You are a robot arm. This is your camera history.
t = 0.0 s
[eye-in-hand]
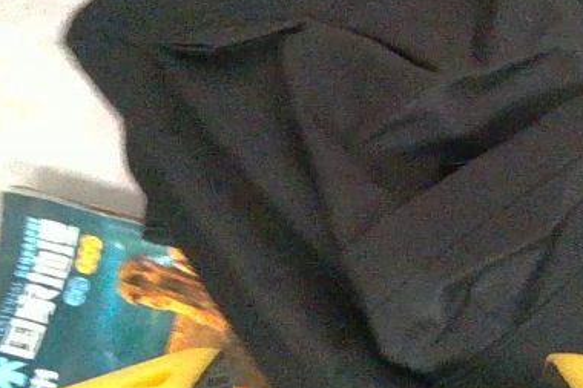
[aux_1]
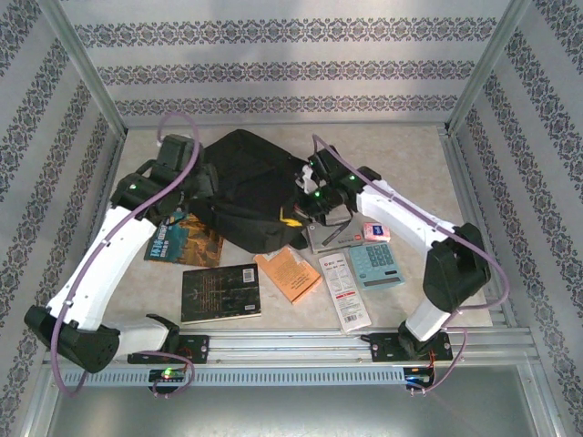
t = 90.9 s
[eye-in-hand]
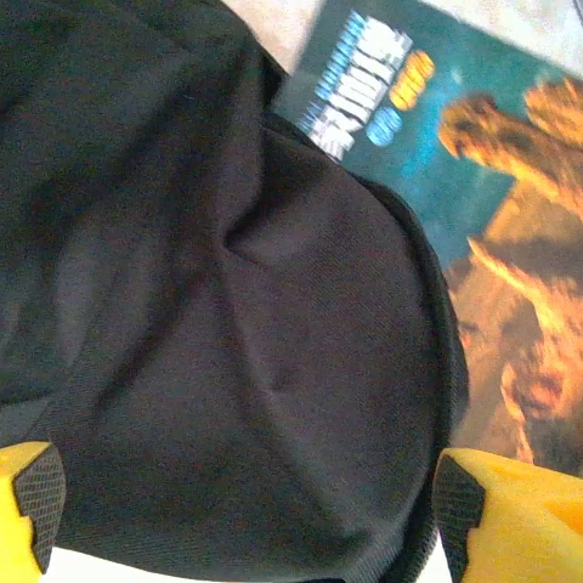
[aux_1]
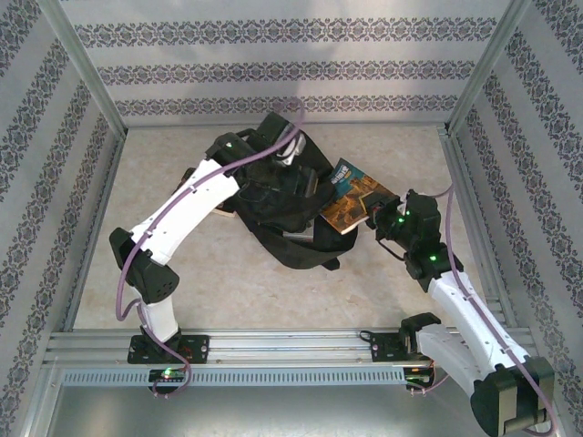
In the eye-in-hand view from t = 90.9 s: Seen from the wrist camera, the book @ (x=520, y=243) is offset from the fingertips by 105 millimetres right.
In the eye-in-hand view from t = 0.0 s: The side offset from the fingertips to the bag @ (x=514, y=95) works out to 65 millimetres right.
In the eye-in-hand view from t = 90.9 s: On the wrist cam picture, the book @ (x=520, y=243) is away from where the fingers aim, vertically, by 10 millimetres up.
